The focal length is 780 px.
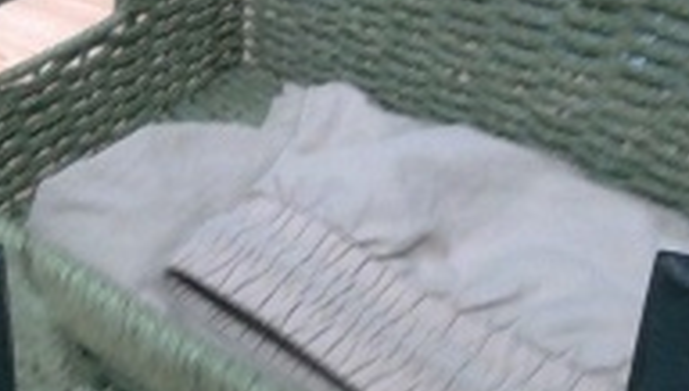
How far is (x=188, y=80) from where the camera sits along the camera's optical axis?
0.426 meters

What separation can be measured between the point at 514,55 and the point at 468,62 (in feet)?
0.077

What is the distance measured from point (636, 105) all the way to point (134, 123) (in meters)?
0.236

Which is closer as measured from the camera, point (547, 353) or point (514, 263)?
point (547, 353)

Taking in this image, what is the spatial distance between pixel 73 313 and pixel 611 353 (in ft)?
0.574

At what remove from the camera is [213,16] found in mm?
423

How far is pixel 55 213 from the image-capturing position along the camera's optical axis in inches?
11.63

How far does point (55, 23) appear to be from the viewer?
0.503m

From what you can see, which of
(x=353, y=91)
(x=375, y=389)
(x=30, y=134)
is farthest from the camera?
(x=353, y=91)

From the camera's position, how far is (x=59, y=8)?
521mm

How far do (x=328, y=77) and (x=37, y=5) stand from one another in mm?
232

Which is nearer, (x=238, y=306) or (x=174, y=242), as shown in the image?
(x=238, y=306)

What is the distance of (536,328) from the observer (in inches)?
10.70

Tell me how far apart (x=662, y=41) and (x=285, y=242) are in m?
0.170

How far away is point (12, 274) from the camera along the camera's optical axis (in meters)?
0.180

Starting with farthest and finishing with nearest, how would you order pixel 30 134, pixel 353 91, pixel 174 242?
pixel 353 91
pixel 30 134
pixel 174 242

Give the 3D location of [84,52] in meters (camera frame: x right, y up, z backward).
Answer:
(-0.119, 0.066, -0.349)

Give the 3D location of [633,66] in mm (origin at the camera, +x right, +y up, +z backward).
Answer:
(116, 52, -340)

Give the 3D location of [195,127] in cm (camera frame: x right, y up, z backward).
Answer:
(-6.6, 3.0, -34.3)

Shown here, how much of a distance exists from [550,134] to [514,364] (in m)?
0.145

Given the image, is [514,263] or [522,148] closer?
[514,263]

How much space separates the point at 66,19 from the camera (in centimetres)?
50.9

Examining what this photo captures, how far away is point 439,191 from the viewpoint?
0.324m
